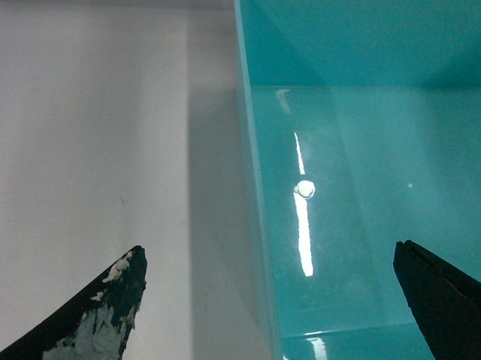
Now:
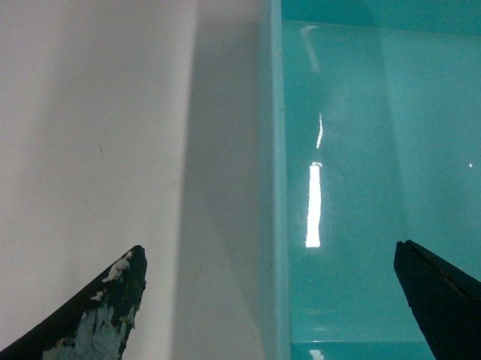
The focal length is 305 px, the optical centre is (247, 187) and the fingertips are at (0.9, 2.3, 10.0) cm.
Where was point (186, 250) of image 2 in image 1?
[199, 275]
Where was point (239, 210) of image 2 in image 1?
[236, 238]
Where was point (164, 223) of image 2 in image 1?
[179, 255]
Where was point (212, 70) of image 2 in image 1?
[203, 130]
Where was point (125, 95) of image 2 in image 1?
[137, 156]
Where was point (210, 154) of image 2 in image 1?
[208, 196]
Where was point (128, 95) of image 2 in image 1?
[139, 156]
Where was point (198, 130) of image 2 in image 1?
[197, 178]
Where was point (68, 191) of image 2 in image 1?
[102, 237]
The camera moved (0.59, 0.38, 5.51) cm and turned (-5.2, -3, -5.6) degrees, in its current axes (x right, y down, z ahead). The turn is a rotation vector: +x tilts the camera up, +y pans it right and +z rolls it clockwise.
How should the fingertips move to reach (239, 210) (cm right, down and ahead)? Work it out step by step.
Same point in image 1: (236, 238)
Lens distortion: small
Without the rotation = (236, 238) rotated by (5.2, 3, 5.6) degrees = (248, 209)
Parallax in x = 248 - 239 = 9 px, too small to triangulate
Depth: about 19.4 cm
Right of the camera = (x - centre x) * depth / focal length = (239 - 247) * 19.4 / 305 = -0.5 cm
Down from the camera = (y - centre y) * depth / focal length = (210 - 187) * 19.4 / 305 = 1.5 cm
Offset = (right, down, depth) - fingertips = (-0.5, 1.5, 19.4) - (0.9, 2.3, 10.0) = (-1.4, -0.8, 9.4) cm
Between the fingers? no
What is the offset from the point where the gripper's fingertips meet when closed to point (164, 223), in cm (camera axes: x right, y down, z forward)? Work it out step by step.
Same point in image 1: (179, 255)
Lens distortion: small
Without the rotation = (179, 255) rotated by (5.2, 3, 5.6) degrees = (192, 220)
Parallax in x = 192 - 164 = 28 px
Pixels from centre = 192 - 247 = -55 px
Depth = (focal length * move right - pixels from centre * move ahead) / parallax = (305 * 0.59 - (-55) * 5.51) / 28 = (179.95 - (-303.05)) / 28 = 483 / 28 = 17.2 cm
Right of the camera = (x - centre x) * depth / focal length = (164 - 247) * 17.2 / 305 = -4.7 cm
Down from the camera = (y - centre y) * depth / focal length = (223 - 187) * 17.2 / 305 = 2.0 cm
Offset = (right, down, depth) - fingertips = (-4.7, 2.0, 17.2) - (0.9, 2.3, 10.0) = (-5.6, -0.3, 7.2) cm
Between the fingers? no
